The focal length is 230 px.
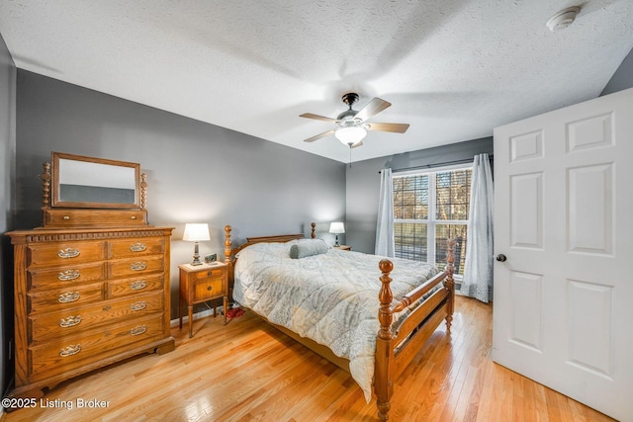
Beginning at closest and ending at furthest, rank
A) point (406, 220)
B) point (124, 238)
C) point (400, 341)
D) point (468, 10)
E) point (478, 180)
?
point (468, 10) < point (400, 341) < point (124, 238) < point (478, 180) < point (406, 220)

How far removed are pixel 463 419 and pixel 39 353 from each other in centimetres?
294

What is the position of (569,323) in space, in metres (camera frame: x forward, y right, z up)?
(1.67, 1.83, -0.82)

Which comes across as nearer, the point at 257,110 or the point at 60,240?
the point at 60,240

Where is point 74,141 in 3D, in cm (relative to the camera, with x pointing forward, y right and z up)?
(220, -230, 66)

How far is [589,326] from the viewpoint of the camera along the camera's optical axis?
5.21 feet

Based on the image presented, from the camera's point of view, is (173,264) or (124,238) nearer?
(124,238)

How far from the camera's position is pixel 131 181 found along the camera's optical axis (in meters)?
2.29

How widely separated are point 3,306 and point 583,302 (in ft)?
13.4

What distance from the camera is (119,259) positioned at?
1.96 meters

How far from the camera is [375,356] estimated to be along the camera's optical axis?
1513 millimetres

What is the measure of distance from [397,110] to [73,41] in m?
2.80

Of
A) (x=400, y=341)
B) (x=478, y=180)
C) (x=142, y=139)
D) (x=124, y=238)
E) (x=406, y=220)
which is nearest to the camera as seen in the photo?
(x=400, y=341)

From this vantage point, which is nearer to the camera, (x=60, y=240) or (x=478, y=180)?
(x=60, y=240)

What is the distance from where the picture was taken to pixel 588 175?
1595 mm

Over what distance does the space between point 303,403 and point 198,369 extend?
98 centimetres

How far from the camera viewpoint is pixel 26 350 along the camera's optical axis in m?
1.59

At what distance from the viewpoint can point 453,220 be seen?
398cm

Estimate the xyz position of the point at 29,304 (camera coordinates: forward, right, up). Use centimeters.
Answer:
(161, -200, -65)

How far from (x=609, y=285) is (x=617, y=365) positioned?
0.51m

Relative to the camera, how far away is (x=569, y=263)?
5.47 feet

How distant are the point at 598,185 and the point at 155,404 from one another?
11.1 feet

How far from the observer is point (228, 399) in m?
1.66
